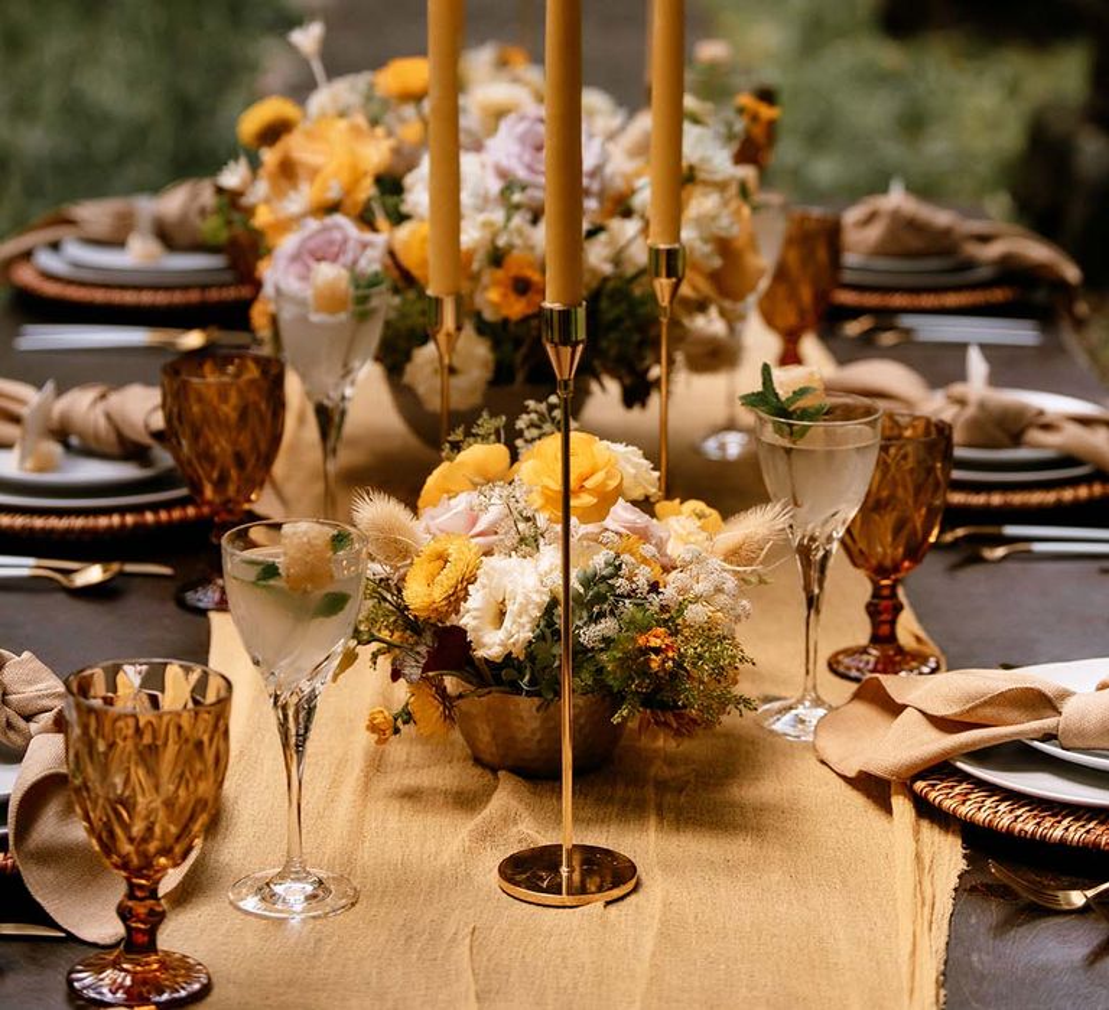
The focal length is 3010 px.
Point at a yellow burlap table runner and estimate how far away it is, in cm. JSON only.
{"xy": [683, 821], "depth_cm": 178.1}
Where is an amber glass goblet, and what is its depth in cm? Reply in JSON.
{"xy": [143, 807], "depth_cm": 153.0}
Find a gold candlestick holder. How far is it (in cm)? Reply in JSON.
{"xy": [566, 857], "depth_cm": 168.8}
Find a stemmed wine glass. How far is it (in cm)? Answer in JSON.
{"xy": [295, 671], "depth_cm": 165.8}
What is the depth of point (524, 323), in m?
2.345
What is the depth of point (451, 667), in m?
1.771
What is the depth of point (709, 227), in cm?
240.2
